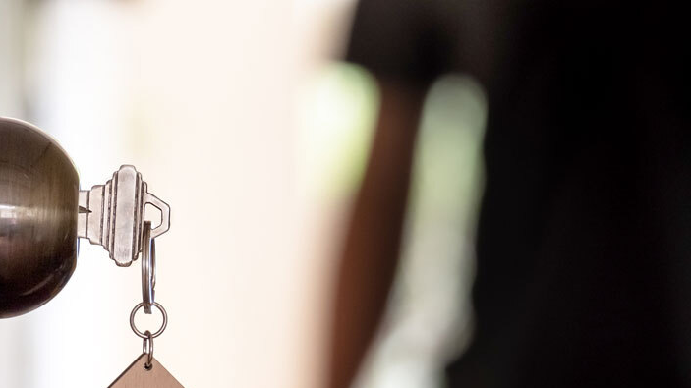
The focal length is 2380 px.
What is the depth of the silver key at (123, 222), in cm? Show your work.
Edge pixels: (79, 191), (139, 255)
True size: about 2.4 cm
Size in pixels = sqrt((139 - 79)^2 + (255 - 191)^2) = 88 px
Distance = focal length * true size / size in pixels = 2380 * 2.4 / 88 = 64.9 cm
